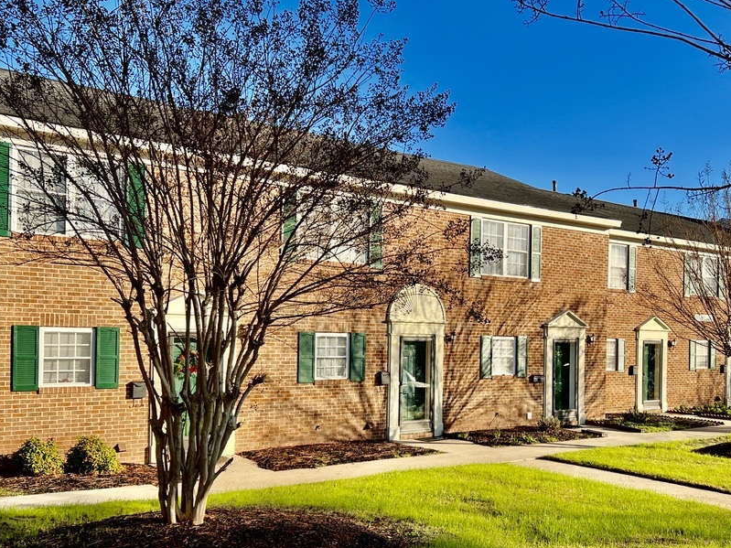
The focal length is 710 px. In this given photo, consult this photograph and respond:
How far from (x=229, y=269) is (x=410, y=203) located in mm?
2180

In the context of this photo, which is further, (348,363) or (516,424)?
(516,424)

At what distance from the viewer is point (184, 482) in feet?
22.9

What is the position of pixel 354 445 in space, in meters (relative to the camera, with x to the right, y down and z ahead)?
(-0.21, 3.38, 14.05)

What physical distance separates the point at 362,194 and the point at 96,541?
4.15 metres

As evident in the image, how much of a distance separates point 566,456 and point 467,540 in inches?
257

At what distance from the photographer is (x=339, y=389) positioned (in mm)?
14393

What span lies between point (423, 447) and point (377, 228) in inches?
300

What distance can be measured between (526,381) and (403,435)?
393 centimetres

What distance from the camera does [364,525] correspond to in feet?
25.3

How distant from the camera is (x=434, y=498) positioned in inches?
365

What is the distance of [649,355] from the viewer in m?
21.6

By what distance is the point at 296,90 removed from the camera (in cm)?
701

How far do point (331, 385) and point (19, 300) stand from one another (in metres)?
5.78

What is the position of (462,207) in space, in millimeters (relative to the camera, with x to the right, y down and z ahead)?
(2246, -1542, 16362)

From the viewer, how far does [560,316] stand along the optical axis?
18.1 meters

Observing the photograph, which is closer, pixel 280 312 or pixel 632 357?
pixel 280 312

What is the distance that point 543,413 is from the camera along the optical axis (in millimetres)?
17847

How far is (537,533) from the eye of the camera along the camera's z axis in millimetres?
7490

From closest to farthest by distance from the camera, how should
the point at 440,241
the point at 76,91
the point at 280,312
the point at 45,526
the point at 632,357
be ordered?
the point at 76,91, the point at 45,526, the point at 280,312, the point at 440,241, the point at 632,357

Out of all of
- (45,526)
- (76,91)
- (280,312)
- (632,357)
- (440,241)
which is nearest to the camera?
(76,91)

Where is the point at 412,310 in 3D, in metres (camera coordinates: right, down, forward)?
(1.03, 0.80, 15.60)

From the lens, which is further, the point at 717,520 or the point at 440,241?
the point at 440,241
